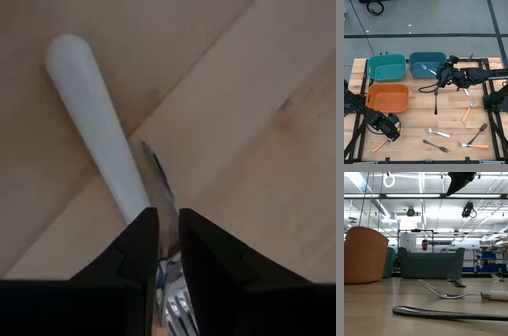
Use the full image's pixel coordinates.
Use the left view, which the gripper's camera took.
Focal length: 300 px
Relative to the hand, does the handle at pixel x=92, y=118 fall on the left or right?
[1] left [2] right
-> [1] left
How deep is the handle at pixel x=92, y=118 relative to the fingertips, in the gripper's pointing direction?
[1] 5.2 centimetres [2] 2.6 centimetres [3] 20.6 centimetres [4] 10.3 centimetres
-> [2] 2.6 centimetres
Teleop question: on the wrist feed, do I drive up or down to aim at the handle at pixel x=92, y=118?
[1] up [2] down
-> [1] up
